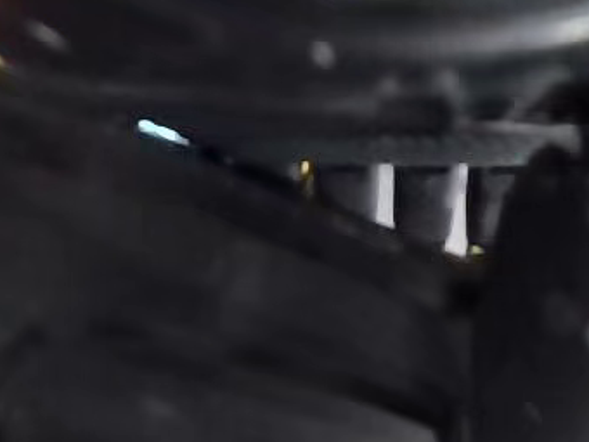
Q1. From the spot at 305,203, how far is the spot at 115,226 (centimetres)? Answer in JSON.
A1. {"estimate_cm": 2.9}

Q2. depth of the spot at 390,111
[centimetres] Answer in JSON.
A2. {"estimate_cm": 5.4}

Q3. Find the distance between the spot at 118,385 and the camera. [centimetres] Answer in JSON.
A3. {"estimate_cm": 8.5}

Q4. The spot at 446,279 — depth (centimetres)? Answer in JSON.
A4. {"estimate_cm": 7.4}

